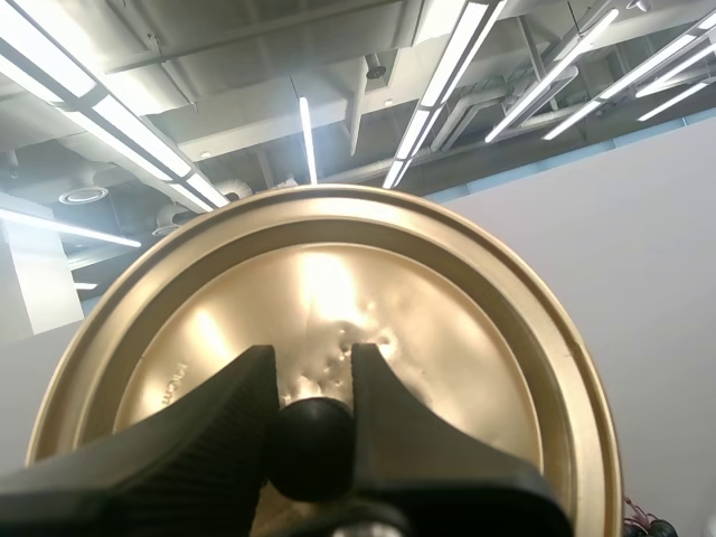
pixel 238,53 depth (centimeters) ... 214
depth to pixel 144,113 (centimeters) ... 255
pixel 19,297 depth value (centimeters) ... 342
